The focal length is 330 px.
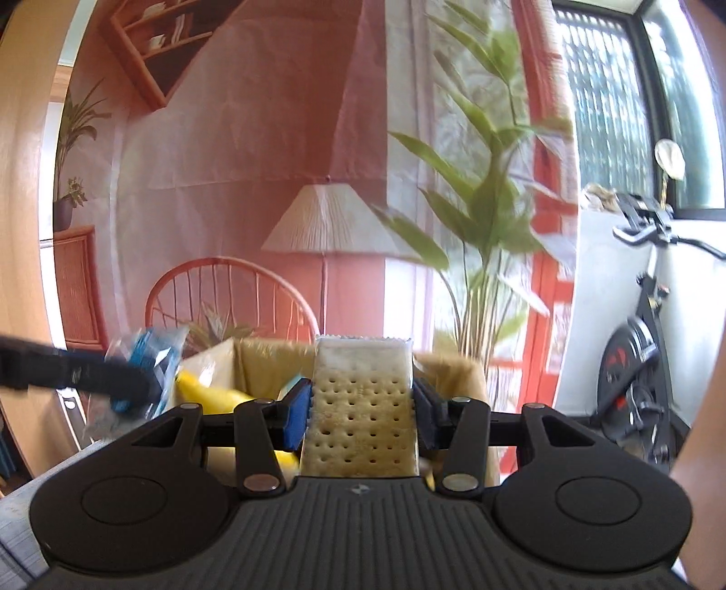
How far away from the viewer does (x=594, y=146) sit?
133.3cm

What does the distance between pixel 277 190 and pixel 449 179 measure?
0.301m

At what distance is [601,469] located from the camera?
0.050 meters

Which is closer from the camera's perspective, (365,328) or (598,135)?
(365,328)

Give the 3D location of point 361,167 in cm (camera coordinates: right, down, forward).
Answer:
(0.5, -22.9, 54.8)

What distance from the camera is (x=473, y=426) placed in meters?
0.077

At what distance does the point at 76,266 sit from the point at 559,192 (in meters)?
1.063

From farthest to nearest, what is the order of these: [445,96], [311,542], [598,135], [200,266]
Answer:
[598,135], [200,266], [445,96], [311,542]

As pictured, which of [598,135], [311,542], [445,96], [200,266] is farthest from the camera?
[598,135]

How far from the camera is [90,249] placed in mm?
592

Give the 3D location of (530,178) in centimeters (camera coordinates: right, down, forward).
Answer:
(31.2, -22.5, 53.3)

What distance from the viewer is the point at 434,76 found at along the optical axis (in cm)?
50.5

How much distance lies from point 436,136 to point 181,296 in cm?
56.9

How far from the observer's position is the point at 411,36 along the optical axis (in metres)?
0.489

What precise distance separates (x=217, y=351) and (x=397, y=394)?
29.9 centimetres

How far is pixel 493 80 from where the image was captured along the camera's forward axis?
49.9cm

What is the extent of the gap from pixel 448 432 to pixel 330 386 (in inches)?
2.27

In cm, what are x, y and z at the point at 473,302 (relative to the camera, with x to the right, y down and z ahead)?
(20.4, 0.1, 58.3)

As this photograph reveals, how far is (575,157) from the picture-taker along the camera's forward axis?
0.518 metres

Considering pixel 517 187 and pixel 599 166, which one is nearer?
pixel 517 187

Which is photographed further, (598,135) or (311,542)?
(598,135)

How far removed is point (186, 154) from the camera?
0.552m

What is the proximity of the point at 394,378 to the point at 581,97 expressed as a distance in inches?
78.92
